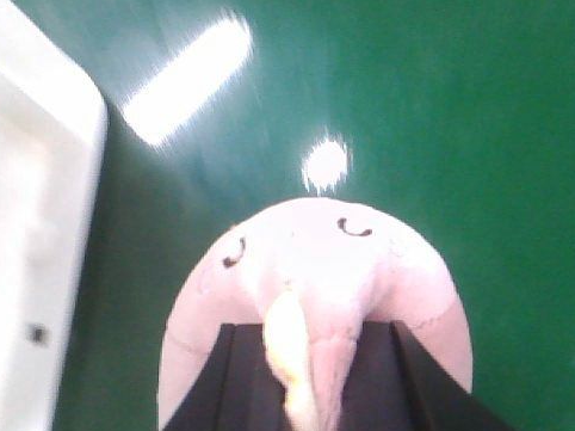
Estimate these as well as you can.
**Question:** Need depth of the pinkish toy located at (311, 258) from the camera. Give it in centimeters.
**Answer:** 11 cm

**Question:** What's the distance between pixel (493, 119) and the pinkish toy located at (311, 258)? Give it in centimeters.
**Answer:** 14 cm

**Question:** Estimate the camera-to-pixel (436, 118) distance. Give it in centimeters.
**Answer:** 22 cm

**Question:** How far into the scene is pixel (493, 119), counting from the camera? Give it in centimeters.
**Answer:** 22 cm

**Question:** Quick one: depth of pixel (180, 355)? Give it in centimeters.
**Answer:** 12 cm

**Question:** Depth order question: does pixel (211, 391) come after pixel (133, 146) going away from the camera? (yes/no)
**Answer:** no

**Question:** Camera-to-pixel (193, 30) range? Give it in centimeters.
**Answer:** 26 cm

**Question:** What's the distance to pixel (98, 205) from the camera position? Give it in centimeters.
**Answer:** 24 cm

